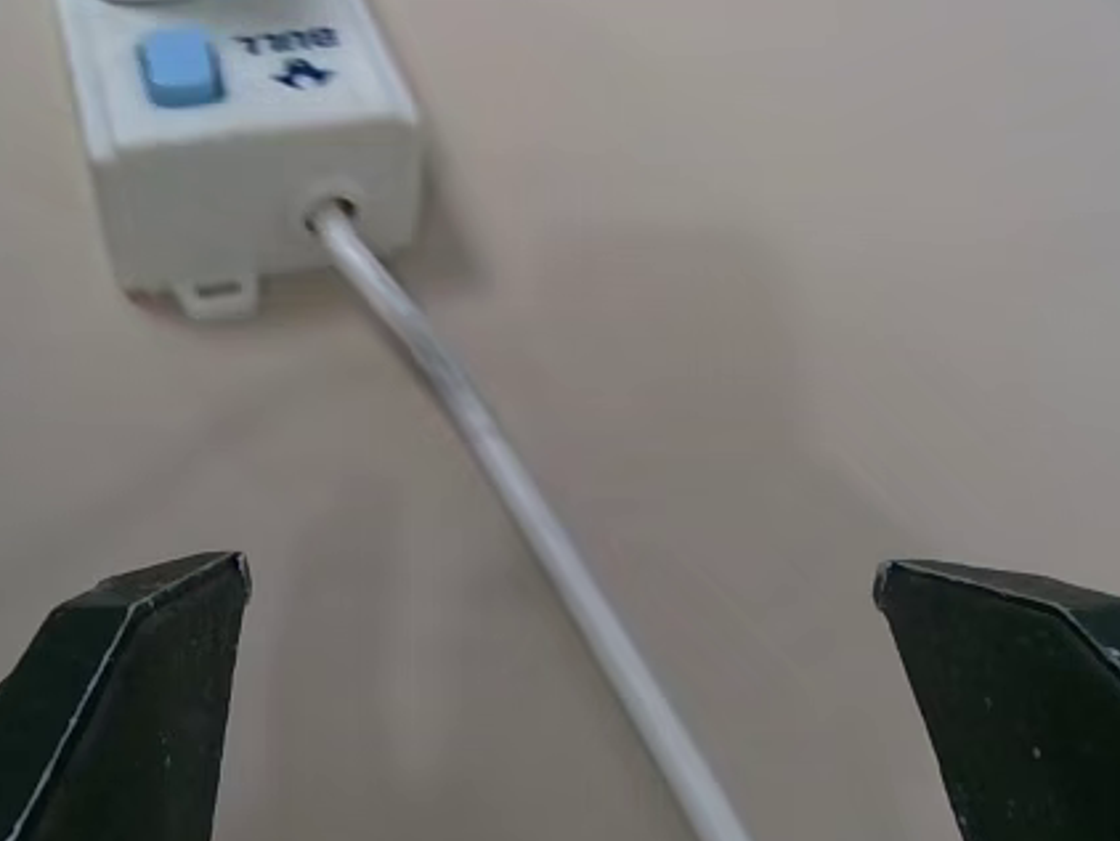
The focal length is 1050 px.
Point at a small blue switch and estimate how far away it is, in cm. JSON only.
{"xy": [181, 67], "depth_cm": 17.8}
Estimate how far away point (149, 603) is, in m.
0.078
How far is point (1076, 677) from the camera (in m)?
0.072
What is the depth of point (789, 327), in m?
0.218
